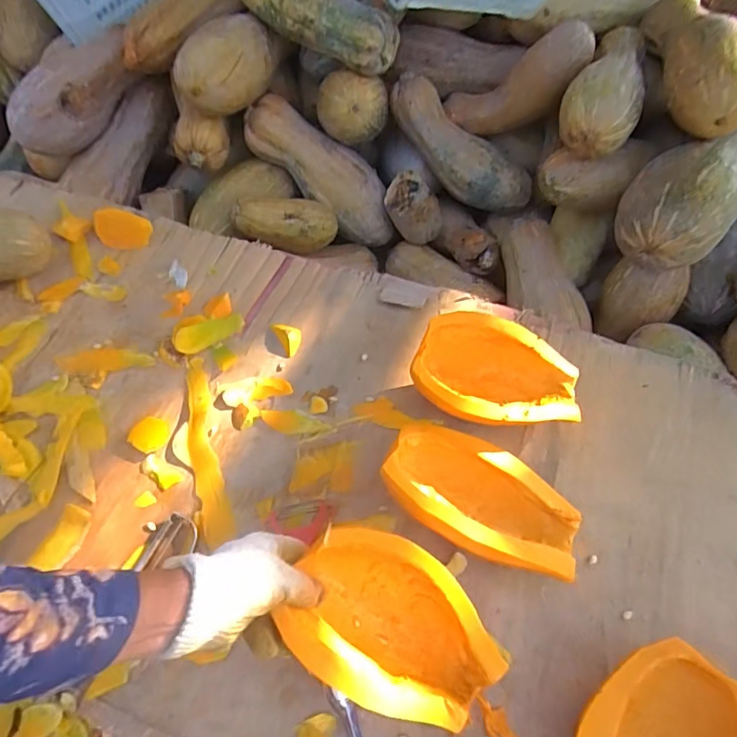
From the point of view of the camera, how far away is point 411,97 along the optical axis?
889mm

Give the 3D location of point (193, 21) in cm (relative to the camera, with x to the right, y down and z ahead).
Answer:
(-29.2, -57.9, 82.2)

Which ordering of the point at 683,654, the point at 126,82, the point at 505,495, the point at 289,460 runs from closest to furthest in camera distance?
1. the point at 683,654
2. the point at 505,495
3. the point at 289,460
4. the point at 126,82

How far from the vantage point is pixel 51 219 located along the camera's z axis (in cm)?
75.7

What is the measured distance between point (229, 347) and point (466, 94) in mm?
697

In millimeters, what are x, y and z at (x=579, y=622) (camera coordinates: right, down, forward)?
(211, 254, 493)

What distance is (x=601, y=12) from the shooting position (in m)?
0.876

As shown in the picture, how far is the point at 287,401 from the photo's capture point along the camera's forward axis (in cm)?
61.1

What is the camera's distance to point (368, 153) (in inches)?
41.99

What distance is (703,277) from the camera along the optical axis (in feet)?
2.813

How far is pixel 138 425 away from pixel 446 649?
41.9cm

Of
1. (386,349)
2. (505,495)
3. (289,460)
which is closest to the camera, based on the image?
(505,495)

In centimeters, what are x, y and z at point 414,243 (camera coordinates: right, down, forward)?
(9.4, -25.7, 101.3)

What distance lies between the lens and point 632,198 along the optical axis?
0.740 metres

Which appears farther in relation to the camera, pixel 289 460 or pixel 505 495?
pixel 289 460

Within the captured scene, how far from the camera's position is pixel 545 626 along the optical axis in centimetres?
49.3

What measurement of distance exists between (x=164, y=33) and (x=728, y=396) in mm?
1002

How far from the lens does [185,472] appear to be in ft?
1.879

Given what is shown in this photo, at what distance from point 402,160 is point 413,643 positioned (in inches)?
34.61

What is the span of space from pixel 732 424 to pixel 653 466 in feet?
0.376

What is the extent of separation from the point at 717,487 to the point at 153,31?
1.049m

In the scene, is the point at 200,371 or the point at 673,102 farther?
the point at 673,102

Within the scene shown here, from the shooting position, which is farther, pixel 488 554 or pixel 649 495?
pixel 649 495
